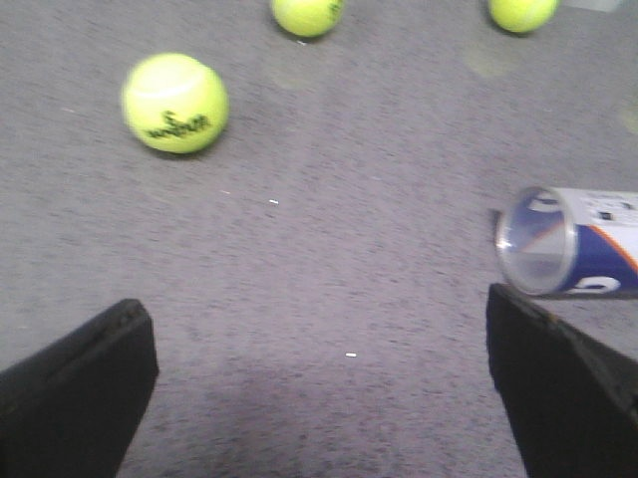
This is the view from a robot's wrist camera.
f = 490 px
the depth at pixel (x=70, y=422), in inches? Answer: 3
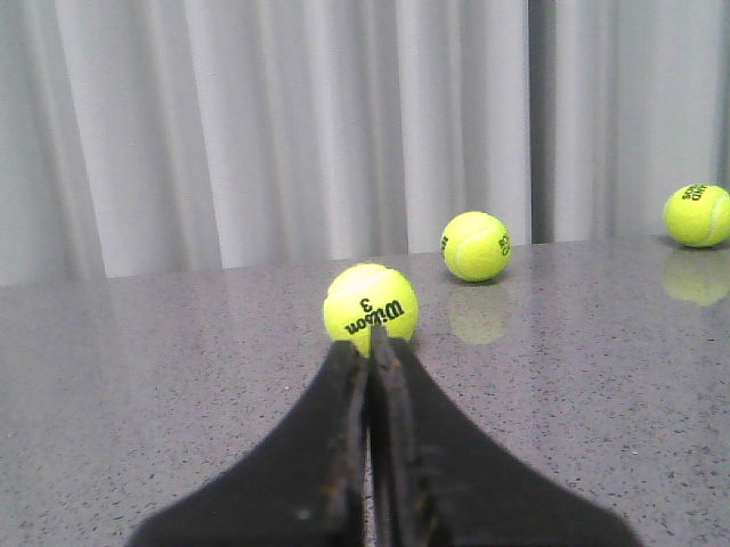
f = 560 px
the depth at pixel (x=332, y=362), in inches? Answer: 4
